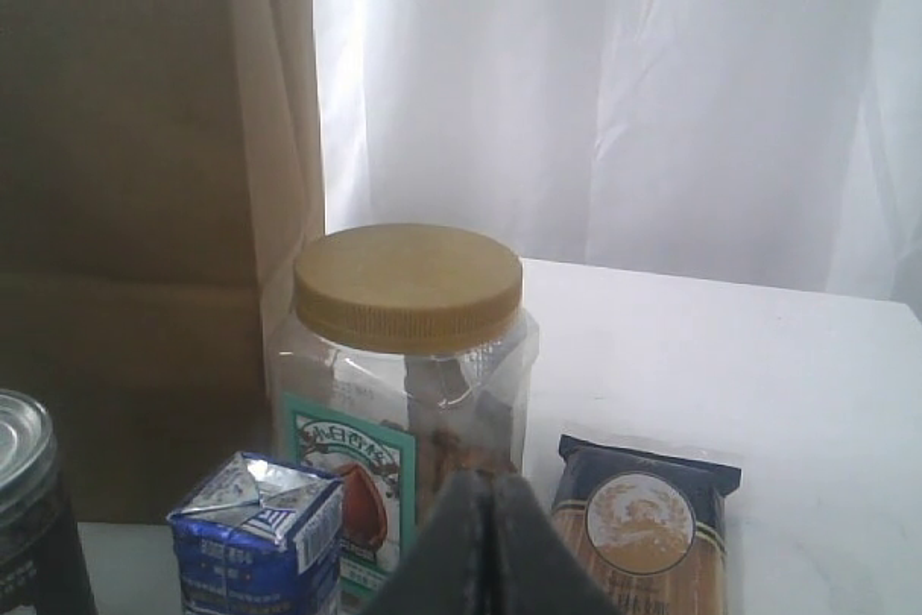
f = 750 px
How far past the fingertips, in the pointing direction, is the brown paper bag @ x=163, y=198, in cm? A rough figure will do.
20 centimeters.

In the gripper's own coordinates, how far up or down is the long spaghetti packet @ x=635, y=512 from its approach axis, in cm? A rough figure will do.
Move the gripper 14 centimeters down.

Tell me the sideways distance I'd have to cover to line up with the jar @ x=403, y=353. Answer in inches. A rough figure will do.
Left by 1 inch.

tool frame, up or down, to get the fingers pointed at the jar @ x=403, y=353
You'd move down.

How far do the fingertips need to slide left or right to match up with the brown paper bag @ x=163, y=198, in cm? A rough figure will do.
Left by 12 centimeters.

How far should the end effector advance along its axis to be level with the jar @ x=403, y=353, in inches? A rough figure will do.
6 inches.

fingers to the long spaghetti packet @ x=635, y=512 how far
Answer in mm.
272 millimeters.

